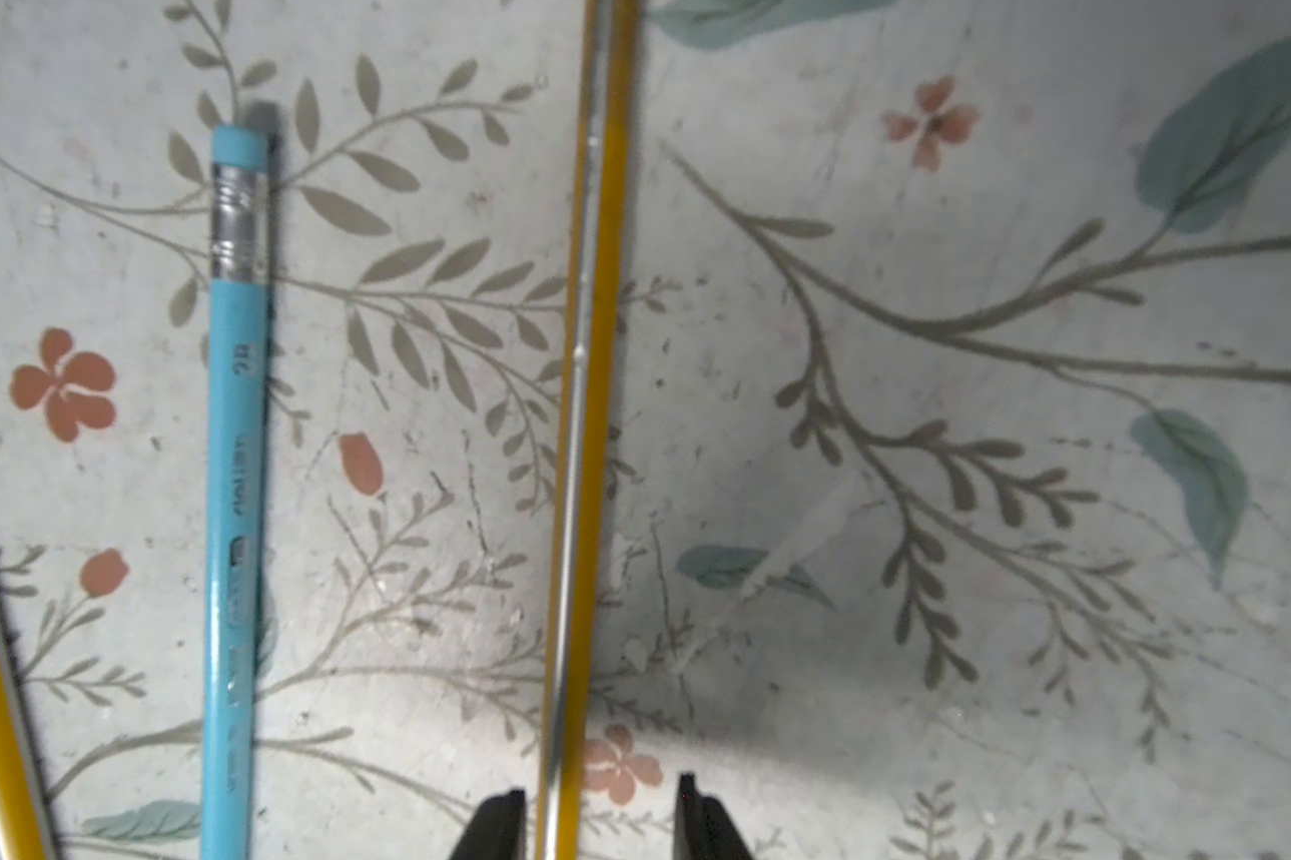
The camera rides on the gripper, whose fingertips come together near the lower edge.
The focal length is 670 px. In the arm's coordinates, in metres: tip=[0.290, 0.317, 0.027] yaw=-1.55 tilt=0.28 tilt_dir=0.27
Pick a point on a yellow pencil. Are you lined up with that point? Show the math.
Yellow pencil: pixel (588, 381)
Spot straight below the gripper: (618, 751)
Gap right in the picture ≈ -0.005 m
Gap up in the picture ≈ 0.058 m
Picture right, in the arm's axes = (cos(yaw), sin(yaw)) = (cos(-1.55), sin(-1.55)) = (0.021, -1.000)
Picture up, in the arm's axes = (-sin(yaw), cos(yaw)) = (1.000, 0.021)
Move = gap right · picture right + gap up · picture up = -0.005 · (0.021, -1.000) + 0.058 · (1.000, 0.021) = (0.058, 0.006) m
Target = tip + move = (0.290, 0.317) + (0.058, 0.006) = (0.348, 0.323) m
Distance to move = √(0.058² + 0.006²) = 0.058 m
Lined up (within 0.02 m)? 0.058 ≥ 0.02, so no
